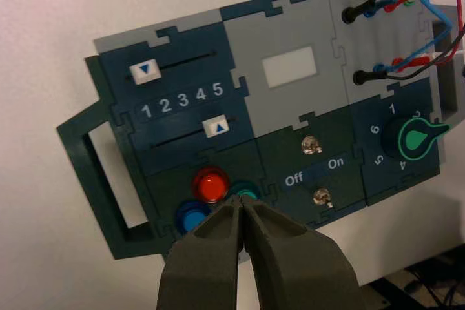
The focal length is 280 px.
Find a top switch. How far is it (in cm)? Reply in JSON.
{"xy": [144, 70], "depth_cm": 20.3}
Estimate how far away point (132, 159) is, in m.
0.223
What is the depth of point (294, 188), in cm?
26.6
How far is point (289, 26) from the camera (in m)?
0.239
